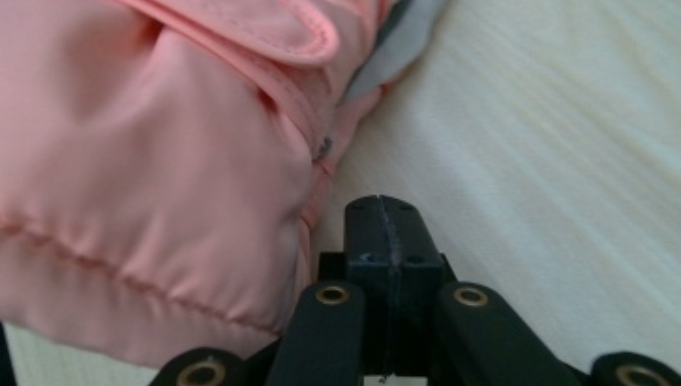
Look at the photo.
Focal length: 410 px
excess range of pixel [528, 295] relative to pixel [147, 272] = 51mm
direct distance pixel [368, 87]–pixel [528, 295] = 94mm
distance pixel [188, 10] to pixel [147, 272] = 54mm
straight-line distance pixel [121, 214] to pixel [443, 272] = 61mm
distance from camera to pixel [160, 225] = 78mm
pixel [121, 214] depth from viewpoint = 75mm
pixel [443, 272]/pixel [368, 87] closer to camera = pixel [443, 272]
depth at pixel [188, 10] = 85mm
